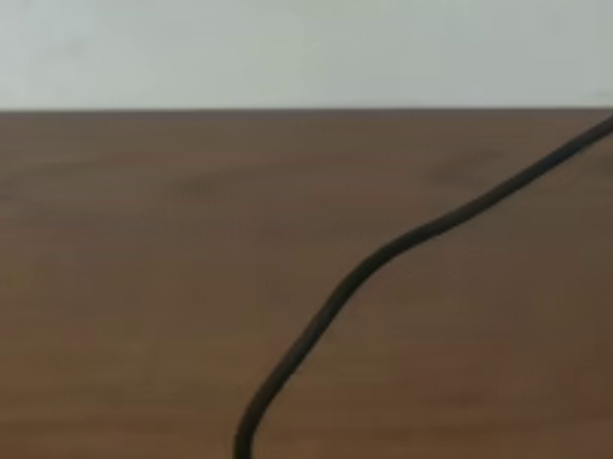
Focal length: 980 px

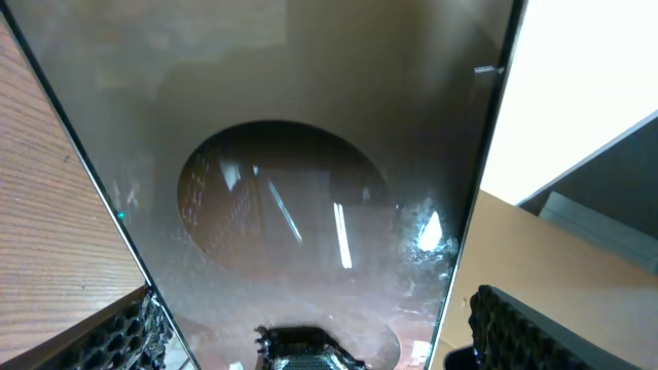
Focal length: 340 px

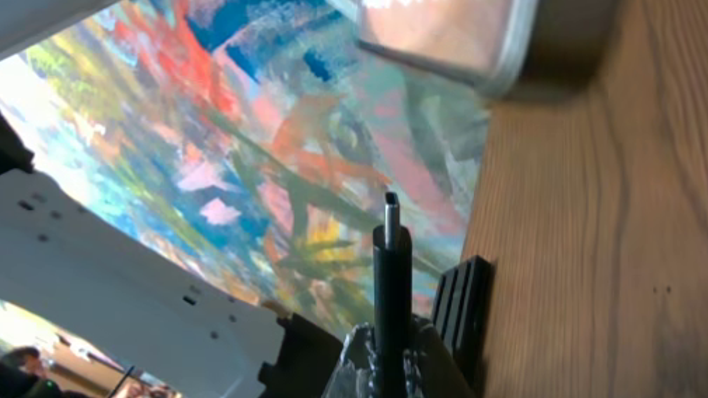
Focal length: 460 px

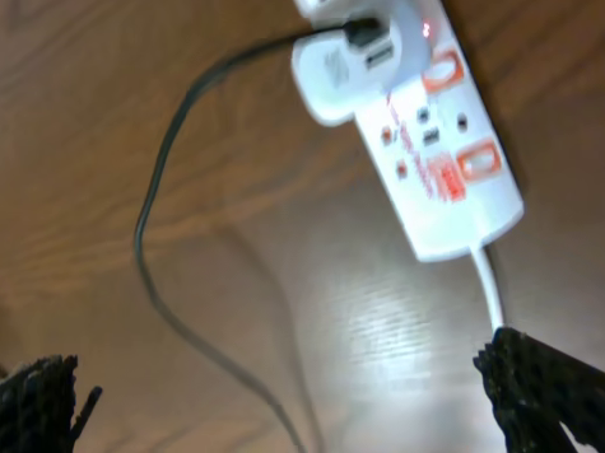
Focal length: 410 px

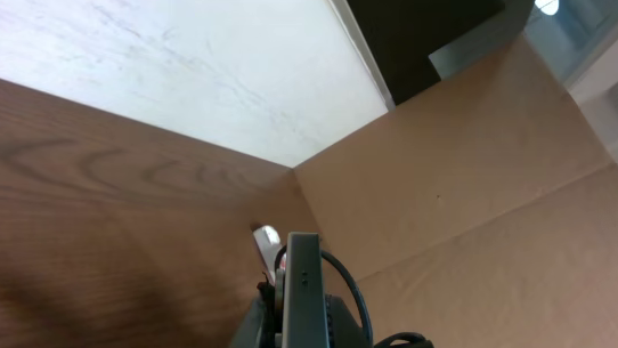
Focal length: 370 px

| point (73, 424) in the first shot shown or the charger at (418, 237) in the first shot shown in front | Point (73, 424) in the first shot shown |
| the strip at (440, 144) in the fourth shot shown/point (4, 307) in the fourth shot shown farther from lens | Point (4, 307) in the fourth shot shown |
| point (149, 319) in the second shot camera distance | 80 millimeters |
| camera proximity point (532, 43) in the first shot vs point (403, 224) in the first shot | Point (403, 224) in the first shot |
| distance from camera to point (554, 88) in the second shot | 477 millimeters |
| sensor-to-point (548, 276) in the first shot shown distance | 441 millimeters |
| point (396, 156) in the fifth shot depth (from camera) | 1114 millimeters |
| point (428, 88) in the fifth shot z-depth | 1105 millimeters |
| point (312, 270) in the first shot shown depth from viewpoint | 462 millimeters |
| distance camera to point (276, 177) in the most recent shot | 1064 millimeters |
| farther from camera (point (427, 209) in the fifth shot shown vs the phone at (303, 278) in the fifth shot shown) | Point (427, 209) in the fifth shot shown |
